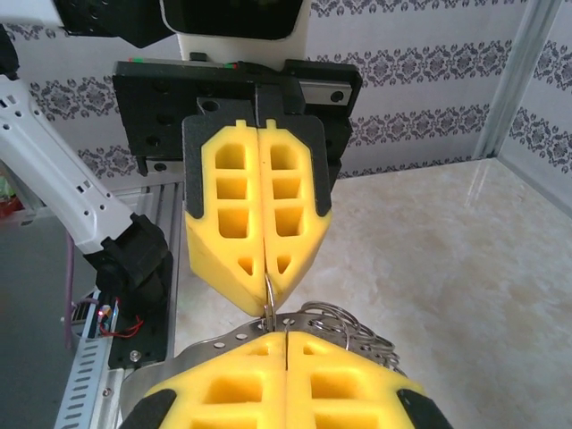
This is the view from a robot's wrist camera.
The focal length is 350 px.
Operator: distance camera the spot at [445, 200]
(in m) Roughly is fine. Leave out the unit.
Robot: 0.69
Operator: When you look at this photo, can you tell me which of the two, the spot at [258, 175] or the spot at [54, 149], is positioned farther away from the camera that took it?
Robot: spot at [54, 149]
Operator: Is the spot at [251, 78] in front of the spot at [406, 180], as seen from the camera?
Robot: yes
Operator: Could you work out the distance between the spot at [406, 180] and the spot at [258, 175]? (in m) Roughly is fine. Leave out the unit.
Robot: 0.68
Operator: Which has the larger distance to the camera, the spot at [27, 137] or the spot at [198, 74]?
Robot: spot at [27, 137]
Operator: dist the spot at [54, 149] to the spot at [445, 200]? (in m) Roughly is fine. Leave out the unit.
Robot: 0.65
Operator: I need the actual distance from the spot at [198, 74] to the spot at [27, 137], not the on-screen one. (in m) Roughly is fine. Leave out the unit.
Robot: 0.32
